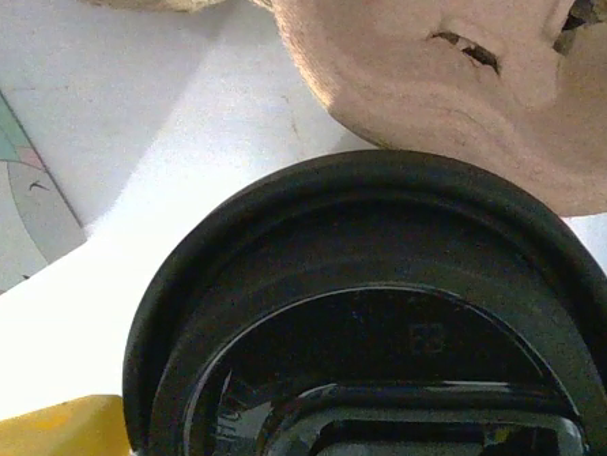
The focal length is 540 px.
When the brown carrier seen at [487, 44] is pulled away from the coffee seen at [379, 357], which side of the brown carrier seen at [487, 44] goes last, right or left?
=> Left
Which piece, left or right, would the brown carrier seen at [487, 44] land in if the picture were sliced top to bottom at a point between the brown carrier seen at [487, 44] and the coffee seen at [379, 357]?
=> Right
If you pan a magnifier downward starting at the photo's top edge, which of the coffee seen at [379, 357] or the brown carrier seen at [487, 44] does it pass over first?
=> The brown carrier
